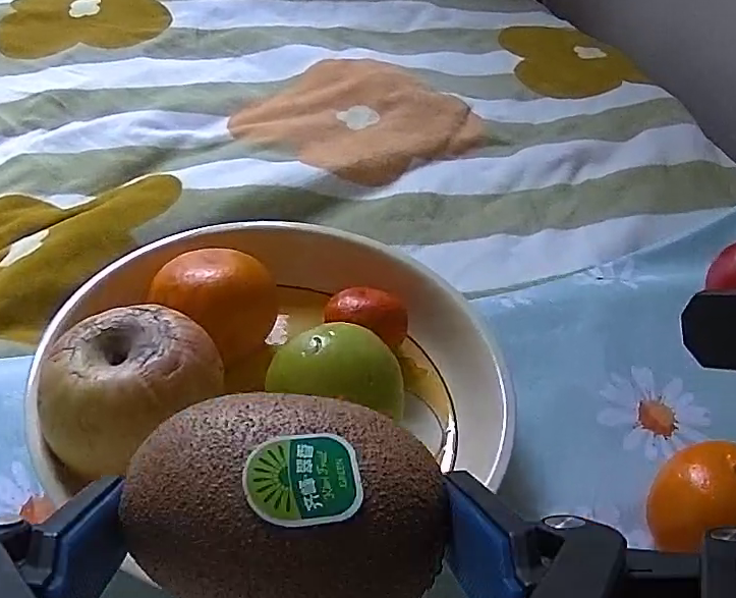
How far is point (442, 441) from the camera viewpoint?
32.6cm

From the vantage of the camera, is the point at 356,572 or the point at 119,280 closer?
the point at 356,572

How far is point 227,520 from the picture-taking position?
4.75 inches

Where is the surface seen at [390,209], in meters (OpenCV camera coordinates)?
(0.023, -0.089, 0.756)

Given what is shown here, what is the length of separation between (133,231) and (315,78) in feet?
1.23

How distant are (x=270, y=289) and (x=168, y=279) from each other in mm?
45

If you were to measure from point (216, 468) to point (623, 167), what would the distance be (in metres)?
0.78

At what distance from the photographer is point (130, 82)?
0.89 metres

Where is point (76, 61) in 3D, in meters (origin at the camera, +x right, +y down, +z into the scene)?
(-0.378, -0.317, 0.917)

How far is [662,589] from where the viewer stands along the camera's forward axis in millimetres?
93

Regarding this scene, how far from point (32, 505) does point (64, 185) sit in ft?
1.74

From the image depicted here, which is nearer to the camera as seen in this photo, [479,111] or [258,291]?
[258,291]

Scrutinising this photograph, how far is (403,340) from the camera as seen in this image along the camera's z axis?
1.171 feet

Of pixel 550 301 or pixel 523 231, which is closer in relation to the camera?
pixel 550 301

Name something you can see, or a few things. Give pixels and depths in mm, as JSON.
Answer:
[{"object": "kiwi", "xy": [285, 517], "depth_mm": 121}, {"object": "bowl", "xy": [474, 371], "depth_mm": 333}, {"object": "cloth", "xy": [590, 345], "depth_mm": 388}]

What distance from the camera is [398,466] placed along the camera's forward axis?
0.13 m

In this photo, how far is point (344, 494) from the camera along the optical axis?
12.4 centimetres

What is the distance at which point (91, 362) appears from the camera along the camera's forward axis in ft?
0.86
